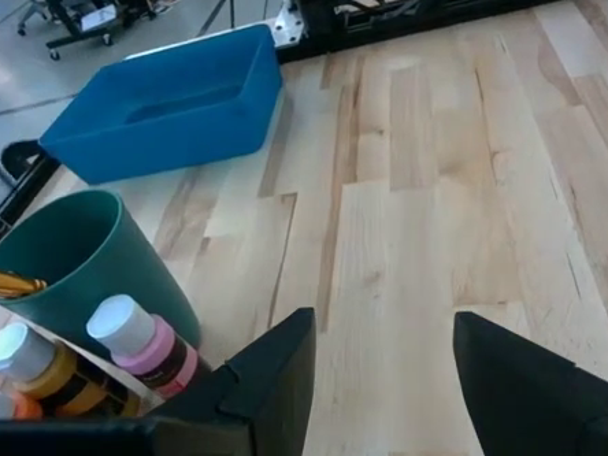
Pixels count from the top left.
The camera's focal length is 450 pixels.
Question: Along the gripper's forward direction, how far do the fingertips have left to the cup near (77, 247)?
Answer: 17.7 centimeters

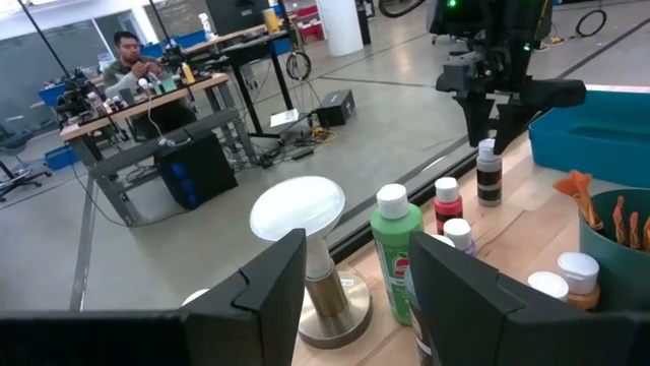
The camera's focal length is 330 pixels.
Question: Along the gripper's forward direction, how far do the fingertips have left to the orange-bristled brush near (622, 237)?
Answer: 11.4 centimeters

